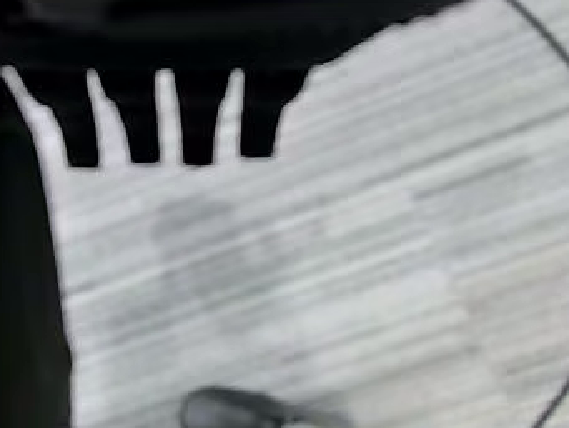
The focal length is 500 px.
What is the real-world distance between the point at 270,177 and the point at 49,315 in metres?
0.525

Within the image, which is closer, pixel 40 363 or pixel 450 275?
pixel 40 363

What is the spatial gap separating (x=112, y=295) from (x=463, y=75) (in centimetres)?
50.6

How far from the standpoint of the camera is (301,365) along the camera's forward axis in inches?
23.95

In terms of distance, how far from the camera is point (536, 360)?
0.632 meters

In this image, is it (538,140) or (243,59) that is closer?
(243,59)

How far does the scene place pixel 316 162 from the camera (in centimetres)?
62.3

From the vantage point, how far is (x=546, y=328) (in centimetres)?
63.4

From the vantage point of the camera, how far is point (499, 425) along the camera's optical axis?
626 mm

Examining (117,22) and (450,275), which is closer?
(117,22)

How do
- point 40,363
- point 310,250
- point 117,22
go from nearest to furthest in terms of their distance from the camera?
point 117,22, point 40,363, point 310,250

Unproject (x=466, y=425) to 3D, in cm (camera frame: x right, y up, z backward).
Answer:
(19.5, -23.2, -62.3)

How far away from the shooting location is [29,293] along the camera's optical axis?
0.088 meters

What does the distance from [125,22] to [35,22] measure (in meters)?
0.011

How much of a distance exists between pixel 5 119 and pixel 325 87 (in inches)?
22.76

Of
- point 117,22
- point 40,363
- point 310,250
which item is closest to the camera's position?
point 117,22

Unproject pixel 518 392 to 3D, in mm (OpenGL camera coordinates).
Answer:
(250, -194, -629)

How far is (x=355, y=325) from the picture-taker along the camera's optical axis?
2.022ft

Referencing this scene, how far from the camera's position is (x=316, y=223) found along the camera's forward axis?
619 millimetres

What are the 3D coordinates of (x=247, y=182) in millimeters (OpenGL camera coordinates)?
(-47, 39, -616)

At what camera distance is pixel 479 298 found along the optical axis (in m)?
0.629

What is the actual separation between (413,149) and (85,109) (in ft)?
1.778

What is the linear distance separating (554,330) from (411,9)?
0.649 metres
